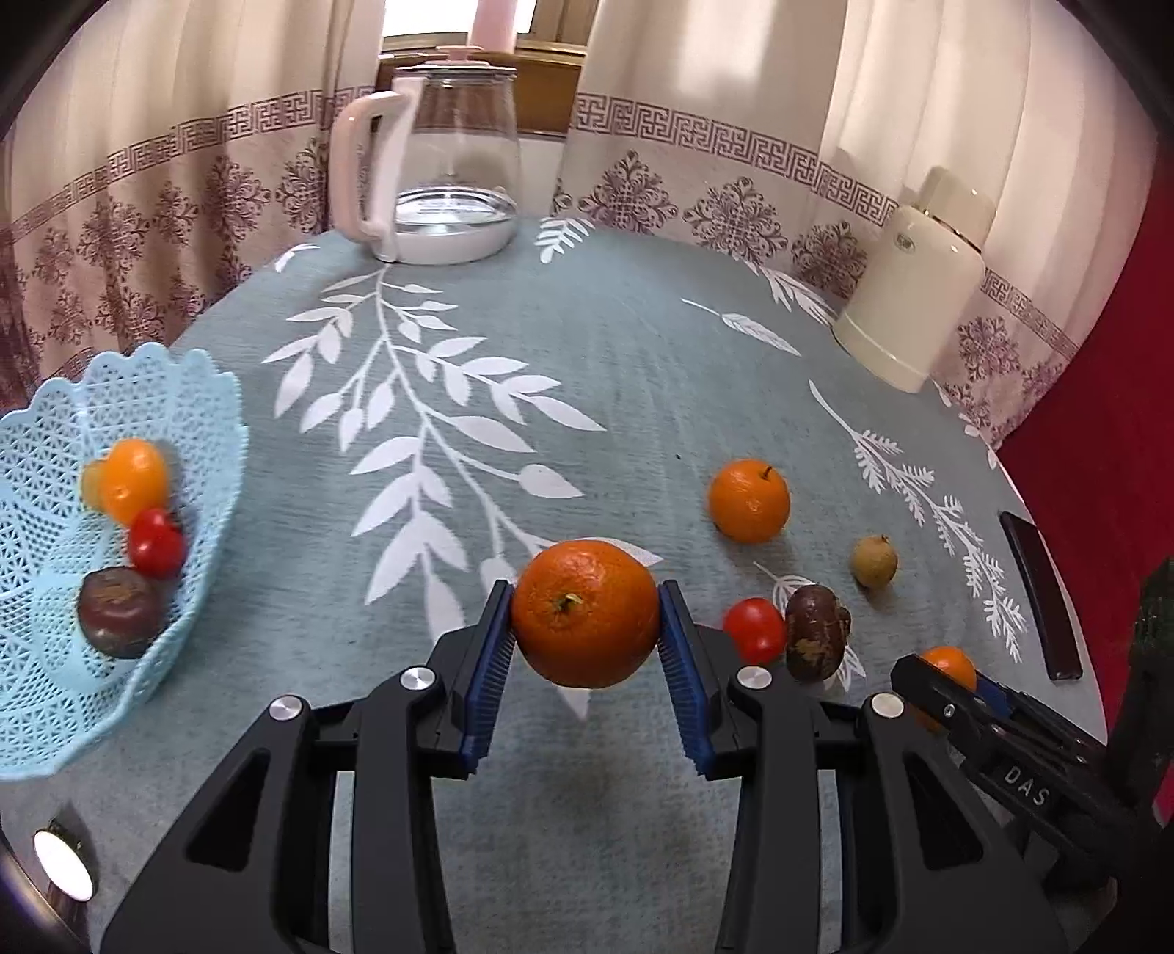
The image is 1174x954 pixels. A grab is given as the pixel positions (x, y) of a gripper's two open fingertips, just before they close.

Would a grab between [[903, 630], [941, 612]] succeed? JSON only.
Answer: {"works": false, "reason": "misses"}

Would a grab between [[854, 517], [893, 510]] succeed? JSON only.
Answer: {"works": false, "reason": "misses"}

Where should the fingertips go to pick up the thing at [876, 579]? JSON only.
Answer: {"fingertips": [[867, 622], [880, 531]]}

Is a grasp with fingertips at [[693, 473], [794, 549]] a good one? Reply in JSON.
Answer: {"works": true}

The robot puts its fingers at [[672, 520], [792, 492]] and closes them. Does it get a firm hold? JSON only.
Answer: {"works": true}

